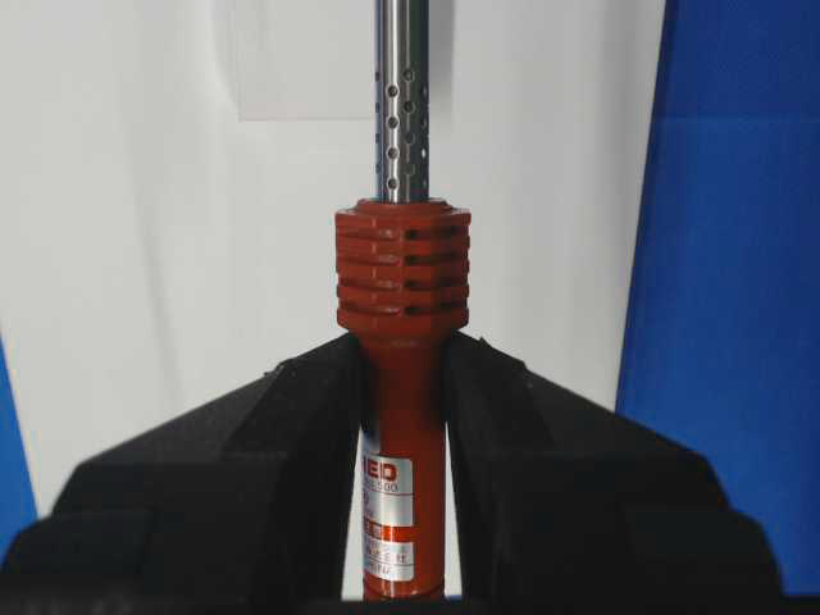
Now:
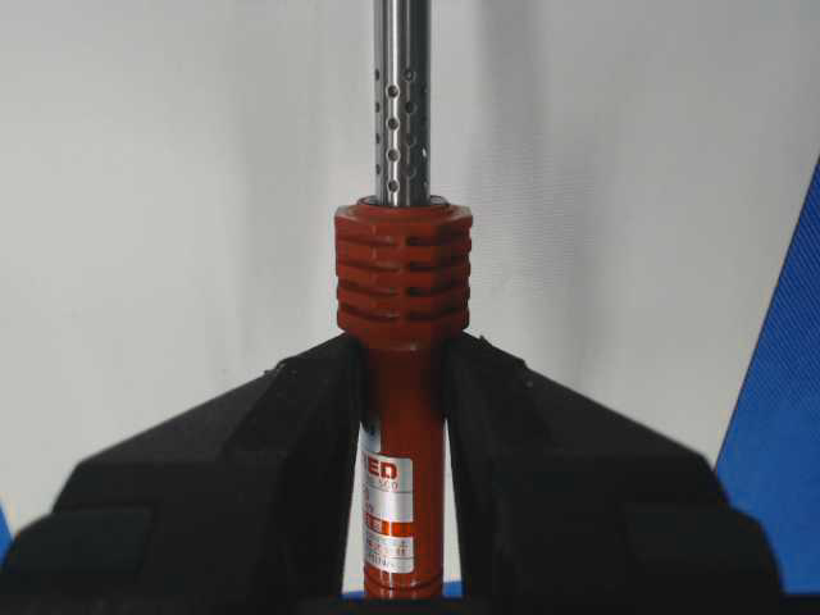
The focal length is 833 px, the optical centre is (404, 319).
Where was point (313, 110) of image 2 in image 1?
[302, 225]
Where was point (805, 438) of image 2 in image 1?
hidden
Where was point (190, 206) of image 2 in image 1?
[217, 294]
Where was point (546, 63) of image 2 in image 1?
[458, 190]
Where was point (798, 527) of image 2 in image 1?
hidden
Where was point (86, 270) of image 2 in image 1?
[143, 342]
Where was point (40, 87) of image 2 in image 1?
[121, 214]
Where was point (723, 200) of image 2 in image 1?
[595, 283]
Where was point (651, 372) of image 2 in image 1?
hidden
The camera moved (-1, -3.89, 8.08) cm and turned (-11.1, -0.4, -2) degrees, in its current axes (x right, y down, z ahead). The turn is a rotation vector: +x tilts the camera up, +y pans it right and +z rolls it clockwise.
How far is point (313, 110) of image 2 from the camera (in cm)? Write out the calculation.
Same point in image 1: (302, 225)
Lens distortion: small
Corrected for the turn = (302, 225) rotated by (11.1, 0.4, 2) degrees = (310, 52)
Parallax in y = 52 - 110 = -58 px
Pixels from centre = 52 - 319 = -267 px
Depth = (focal length · move down - pixels from centre · move ahead) / parallax = (833 · (-3.89) - (-267) · 8.08) / (-58) = (-3240.37 - (-2157.36)) / (-58) = -1083.01 / (-58) = 18.7 cm
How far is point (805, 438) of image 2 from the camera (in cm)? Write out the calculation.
Same point in image 1: hidden, so can't triangulate
Estimated depth ≈ 28.0 cm
